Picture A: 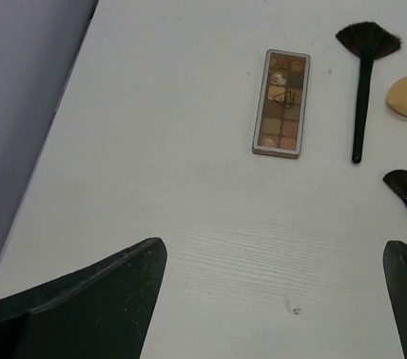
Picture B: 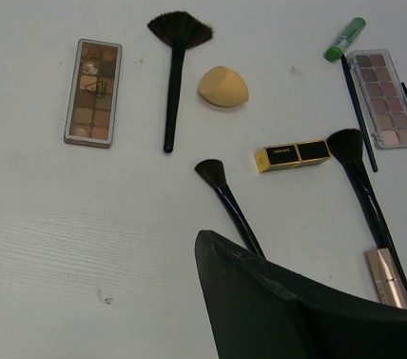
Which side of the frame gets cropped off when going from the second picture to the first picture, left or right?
Right.

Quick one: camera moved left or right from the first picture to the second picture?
Right.

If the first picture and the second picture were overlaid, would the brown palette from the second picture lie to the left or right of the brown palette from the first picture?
Left.

